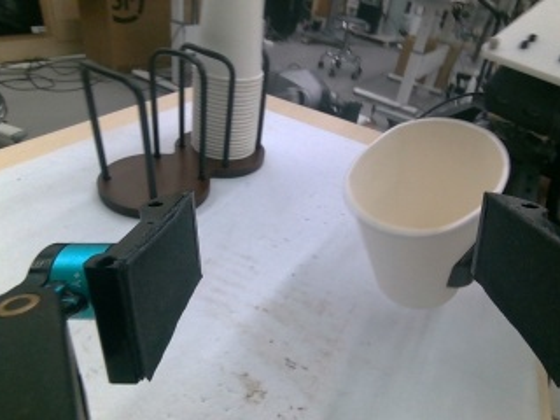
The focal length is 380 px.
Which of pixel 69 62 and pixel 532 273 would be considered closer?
pixel 532 273

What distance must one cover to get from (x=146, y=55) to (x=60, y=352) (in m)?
2.76

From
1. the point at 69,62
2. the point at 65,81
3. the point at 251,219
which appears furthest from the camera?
the point at 69,62

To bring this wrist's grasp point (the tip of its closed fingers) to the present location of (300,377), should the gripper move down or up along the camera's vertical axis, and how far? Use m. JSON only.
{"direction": "down", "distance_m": 0.102}

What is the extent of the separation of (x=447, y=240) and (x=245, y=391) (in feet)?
0.50

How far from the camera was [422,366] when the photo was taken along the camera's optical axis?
26.4 centimetres

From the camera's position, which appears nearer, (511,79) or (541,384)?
(511,79)

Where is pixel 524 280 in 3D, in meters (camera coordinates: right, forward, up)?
(0.054, 0.081, -0.016)

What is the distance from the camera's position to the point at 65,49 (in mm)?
2513

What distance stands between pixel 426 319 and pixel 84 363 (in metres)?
0.25

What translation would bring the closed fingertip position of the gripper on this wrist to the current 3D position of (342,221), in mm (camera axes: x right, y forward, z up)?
(49, 283, -4)

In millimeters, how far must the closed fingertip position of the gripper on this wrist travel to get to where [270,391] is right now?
165

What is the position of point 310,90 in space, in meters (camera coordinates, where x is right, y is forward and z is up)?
(0.159, 1.928, 0.611)

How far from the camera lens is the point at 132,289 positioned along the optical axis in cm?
7.1

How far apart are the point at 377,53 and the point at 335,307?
4081 mm

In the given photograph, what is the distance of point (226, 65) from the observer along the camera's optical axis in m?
0.36

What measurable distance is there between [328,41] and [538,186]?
3.80 m

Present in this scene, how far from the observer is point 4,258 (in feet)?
0.98

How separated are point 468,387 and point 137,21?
263.9 centimetres

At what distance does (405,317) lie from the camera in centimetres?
30.0

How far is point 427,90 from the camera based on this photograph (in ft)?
10.29

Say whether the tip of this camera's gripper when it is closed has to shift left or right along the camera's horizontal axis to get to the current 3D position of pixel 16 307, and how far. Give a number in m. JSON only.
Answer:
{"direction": "left", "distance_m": 0.059}

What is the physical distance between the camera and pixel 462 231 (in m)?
0.17

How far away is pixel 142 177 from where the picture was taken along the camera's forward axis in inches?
15.38

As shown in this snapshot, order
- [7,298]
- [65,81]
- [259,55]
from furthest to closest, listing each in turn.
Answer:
[65,81] > [259,55] > [7,298]

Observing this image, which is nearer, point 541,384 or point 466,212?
point 466,212

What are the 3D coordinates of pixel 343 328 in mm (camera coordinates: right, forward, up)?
(49, 284, -89)
